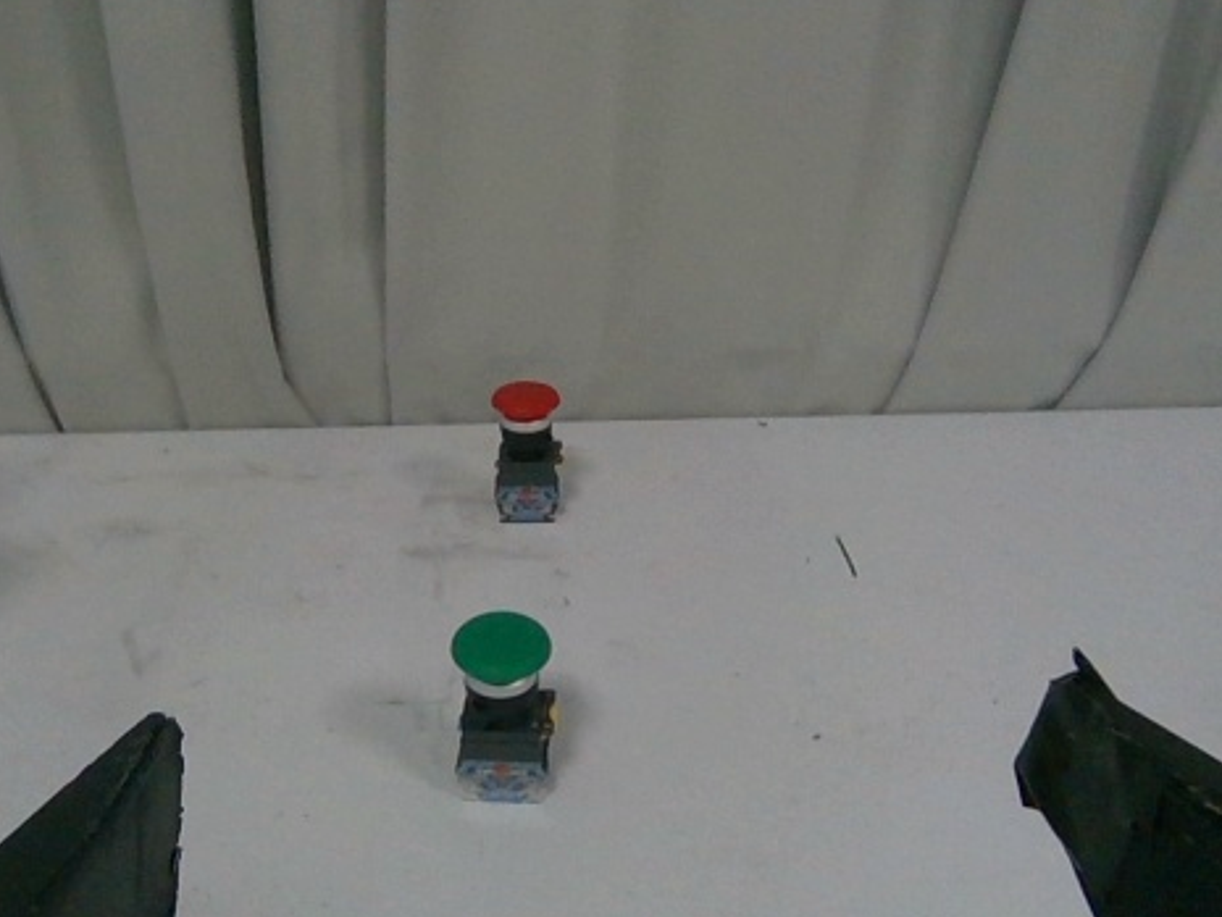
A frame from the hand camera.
Would the green button @ (497,647) need a longer hook than the red-capped button @ (521,403) to pull it in to the camera?
=> no
If a ripple spread out evenly in all directions from the camera, which object would it pass second, the green button @ (497,647) or the red-capped button @ (521,403)?
=> the red-capped button
